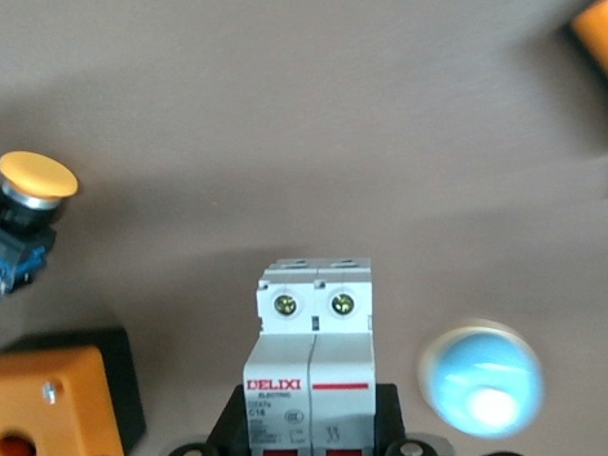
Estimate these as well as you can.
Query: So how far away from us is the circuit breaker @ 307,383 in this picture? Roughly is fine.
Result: 14 centimeters.
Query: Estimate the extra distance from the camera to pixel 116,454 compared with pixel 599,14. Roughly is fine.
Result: 9 centimeters.
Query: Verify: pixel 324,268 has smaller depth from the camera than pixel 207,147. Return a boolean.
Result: True
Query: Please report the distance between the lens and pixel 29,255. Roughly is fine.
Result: 29 centimeters.
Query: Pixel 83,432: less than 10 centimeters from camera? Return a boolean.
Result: False
